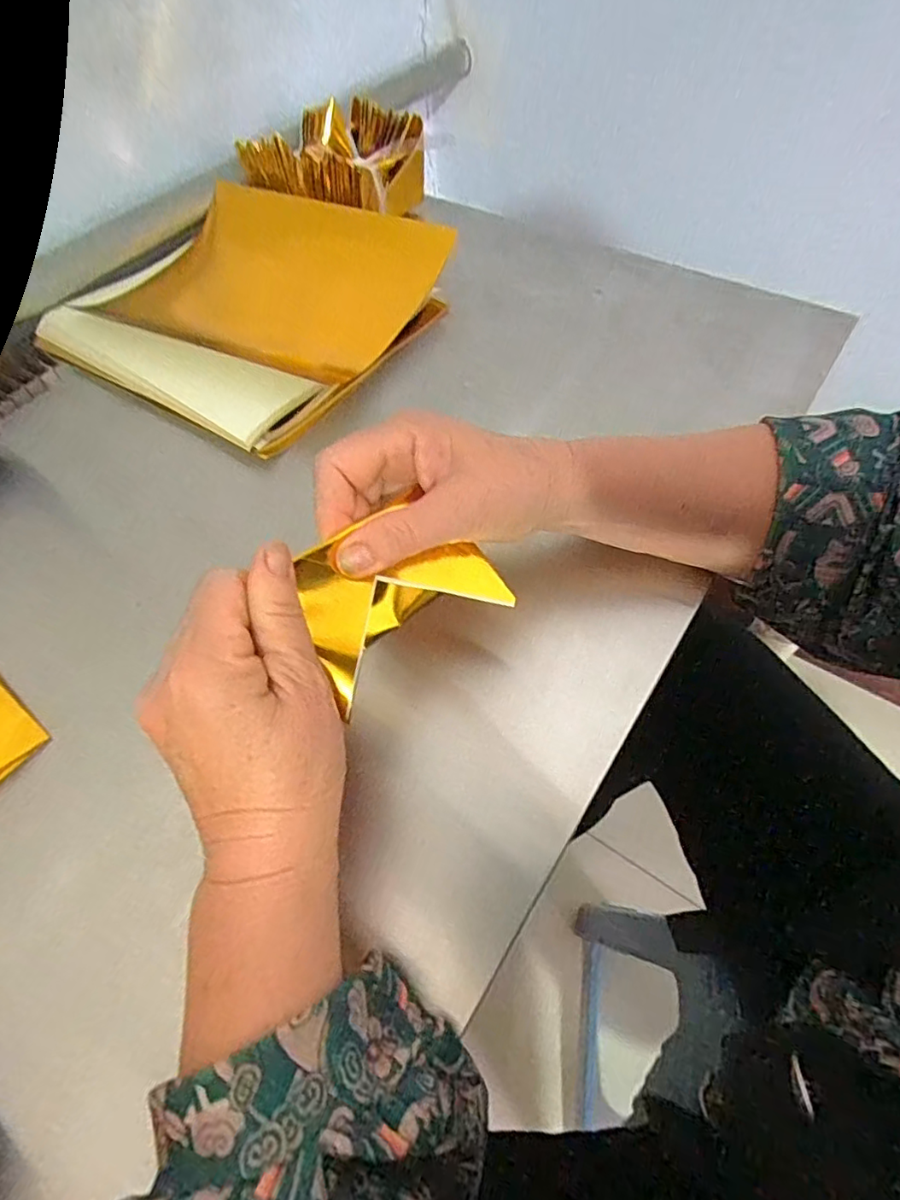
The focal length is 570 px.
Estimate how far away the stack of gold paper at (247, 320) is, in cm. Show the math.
Edge pixels: (38, 344), (453, 229)
Physical span ≈ 34.6 cm
Span in the image = √((453 - 38)² + (344 - 229)²) = 431 px
Distance from the camera = focal length · physical span / span in the image = 570 · 34.6 / 431 = 45.8 cm
